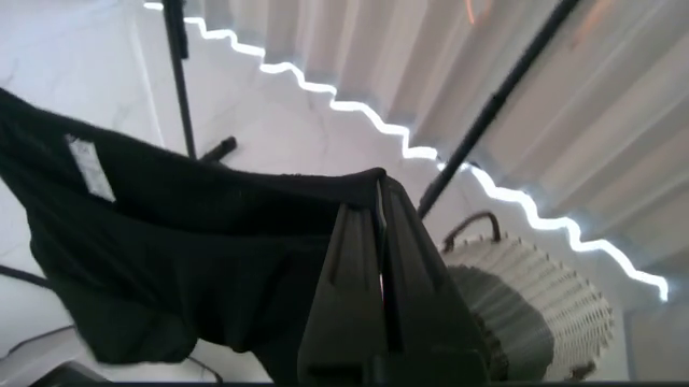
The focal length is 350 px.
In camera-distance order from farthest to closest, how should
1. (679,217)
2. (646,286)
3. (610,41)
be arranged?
1. (646,286)
2. (679,217)
3. (610,41)

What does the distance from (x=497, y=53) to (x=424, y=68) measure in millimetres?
253

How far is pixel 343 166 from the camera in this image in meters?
1.378

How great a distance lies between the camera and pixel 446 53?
118.3 cm

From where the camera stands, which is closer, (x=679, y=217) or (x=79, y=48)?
(x=679, y=217)

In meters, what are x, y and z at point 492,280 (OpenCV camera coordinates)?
(0.376, 0.214, 0.869)

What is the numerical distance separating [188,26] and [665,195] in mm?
2000

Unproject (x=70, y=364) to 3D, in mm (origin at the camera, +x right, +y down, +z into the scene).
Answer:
(-474, 296, 595)

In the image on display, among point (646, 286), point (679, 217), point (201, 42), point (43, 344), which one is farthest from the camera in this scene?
point (201, 42)

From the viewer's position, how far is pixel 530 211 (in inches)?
55.49

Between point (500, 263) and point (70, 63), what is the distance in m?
1.694

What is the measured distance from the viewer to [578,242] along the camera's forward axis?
4.440 ft

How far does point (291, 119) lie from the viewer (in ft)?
4.778

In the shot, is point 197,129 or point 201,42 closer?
point 197,129

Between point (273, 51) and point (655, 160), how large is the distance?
1.449m

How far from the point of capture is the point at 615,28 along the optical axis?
3.028 ft

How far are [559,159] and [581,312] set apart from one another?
0.658 metres

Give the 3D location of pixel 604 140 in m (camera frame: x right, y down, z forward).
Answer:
(0.841, -0.177, 1.103)

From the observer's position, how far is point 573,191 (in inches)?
49.04

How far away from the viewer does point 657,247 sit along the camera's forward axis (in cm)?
119.9

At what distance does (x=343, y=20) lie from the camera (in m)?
1.290

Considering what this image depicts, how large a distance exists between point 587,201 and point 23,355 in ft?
5.244
